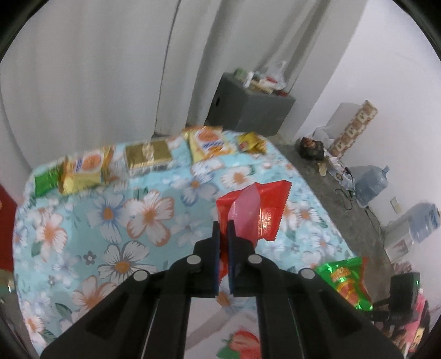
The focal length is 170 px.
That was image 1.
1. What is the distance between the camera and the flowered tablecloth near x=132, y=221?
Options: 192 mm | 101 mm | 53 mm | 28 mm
192 mm
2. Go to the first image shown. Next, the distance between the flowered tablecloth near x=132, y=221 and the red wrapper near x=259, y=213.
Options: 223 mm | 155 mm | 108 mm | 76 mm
155 mm
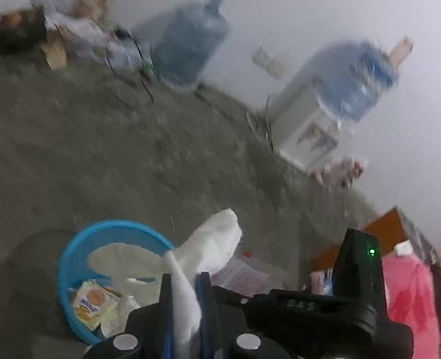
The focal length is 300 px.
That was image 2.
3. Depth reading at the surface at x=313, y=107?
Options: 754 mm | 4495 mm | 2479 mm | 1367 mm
1367 mm
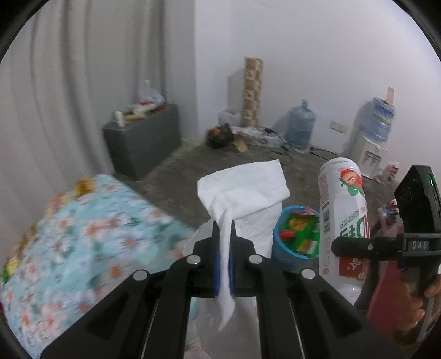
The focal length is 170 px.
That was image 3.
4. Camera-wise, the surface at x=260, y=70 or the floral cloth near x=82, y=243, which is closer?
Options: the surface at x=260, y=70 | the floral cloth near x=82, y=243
the floral cloth near x=82, y=243
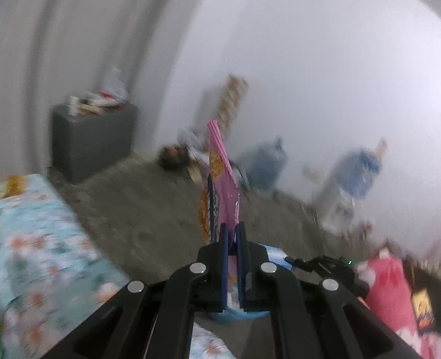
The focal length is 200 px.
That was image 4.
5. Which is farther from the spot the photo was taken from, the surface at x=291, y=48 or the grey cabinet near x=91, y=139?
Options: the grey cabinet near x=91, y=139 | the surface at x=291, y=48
the surface at x=291, y=48
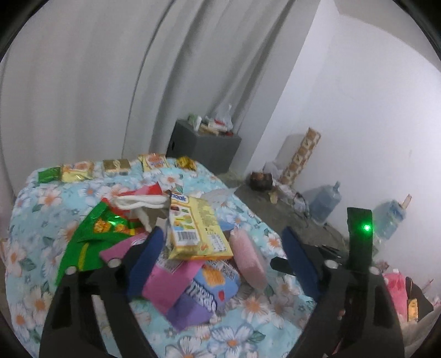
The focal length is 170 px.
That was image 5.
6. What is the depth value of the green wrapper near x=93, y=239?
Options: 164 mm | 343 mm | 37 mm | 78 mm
164 mm
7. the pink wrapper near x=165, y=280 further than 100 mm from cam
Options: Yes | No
Yes
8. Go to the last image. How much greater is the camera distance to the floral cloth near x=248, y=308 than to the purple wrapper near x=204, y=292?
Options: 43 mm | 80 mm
80 mm
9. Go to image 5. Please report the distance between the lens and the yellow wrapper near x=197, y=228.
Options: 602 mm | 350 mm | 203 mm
203 mm
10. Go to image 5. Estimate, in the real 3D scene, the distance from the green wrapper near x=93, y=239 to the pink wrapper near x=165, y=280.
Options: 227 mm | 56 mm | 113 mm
113 mm
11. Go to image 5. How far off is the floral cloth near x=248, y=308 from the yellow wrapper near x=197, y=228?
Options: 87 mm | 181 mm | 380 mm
181 mm
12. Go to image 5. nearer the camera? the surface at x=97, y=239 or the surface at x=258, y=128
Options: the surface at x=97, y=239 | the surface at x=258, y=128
the surface at x=97, y=239
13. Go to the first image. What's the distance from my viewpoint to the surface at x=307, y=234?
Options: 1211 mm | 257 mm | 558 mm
257 mm
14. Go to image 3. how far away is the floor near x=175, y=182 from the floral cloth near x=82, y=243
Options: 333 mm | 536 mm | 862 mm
862 mm
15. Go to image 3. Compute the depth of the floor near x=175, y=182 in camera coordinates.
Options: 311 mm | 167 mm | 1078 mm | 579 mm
1078 mm
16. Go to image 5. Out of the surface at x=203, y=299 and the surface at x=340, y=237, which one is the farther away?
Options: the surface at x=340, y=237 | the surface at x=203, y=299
the surface at x=340, y=237
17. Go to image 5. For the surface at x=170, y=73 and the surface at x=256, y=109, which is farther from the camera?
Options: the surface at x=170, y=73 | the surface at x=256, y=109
the surface at x=256, y=109
